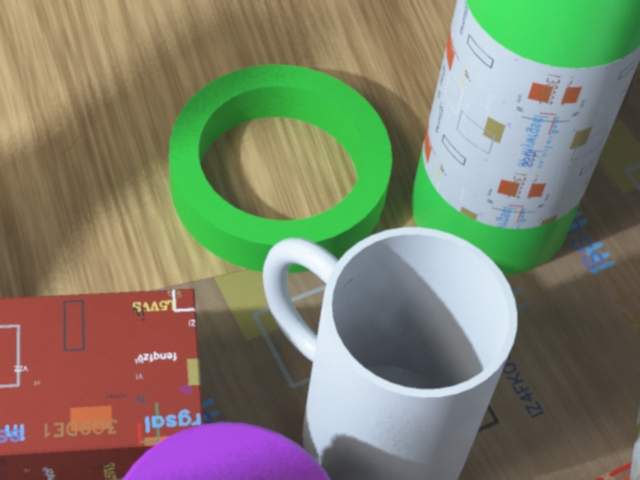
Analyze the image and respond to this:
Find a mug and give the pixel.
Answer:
(404,337)

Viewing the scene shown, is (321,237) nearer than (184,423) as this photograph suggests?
No

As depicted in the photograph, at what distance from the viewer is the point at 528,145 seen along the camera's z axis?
57.3cm

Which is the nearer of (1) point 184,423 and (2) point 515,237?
(1) point 184,423

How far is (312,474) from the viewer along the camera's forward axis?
0.49 m

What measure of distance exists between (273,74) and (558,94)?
0.584ft

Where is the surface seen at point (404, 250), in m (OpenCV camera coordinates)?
(0.032, 0.004, 0.543)

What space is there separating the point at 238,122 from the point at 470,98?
0.514 ft

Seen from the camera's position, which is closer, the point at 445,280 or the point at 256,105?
the point at 445,280

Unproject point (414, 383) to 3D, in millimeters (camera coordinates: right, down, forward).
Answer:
(41, 62, 620)

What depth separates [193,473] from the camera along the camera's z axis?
1.601 feet

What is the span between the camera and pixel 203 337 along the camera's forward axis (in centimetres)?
62.9

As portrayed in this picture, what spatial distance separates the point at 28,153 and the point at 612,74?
0.926 feet

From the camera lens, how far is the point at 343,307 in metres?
0.56

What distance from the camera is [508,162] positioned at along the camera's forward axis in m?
0.58

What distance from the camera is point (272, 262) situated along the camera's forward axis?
0.56 meters

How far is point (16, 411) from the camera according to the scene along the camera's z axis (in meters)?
0.53

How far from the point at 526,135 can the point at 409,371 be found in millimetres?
121
